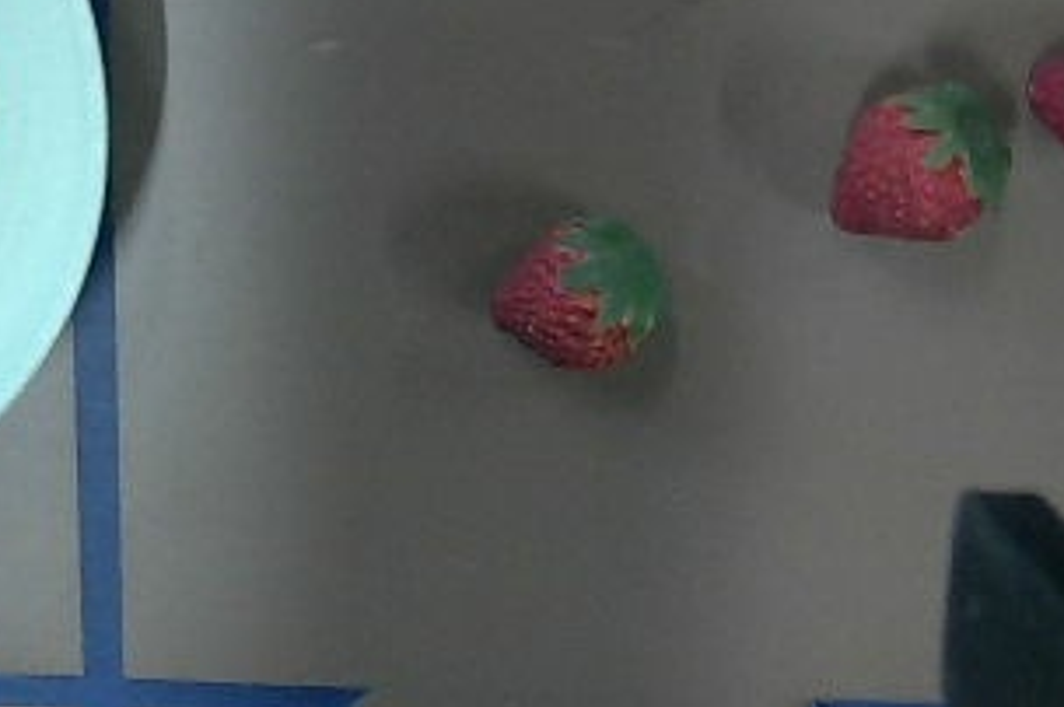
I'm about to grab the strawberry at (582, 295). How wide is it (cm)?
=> 2.9cm
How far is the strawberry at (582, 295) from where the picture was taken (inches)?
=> 12.9in
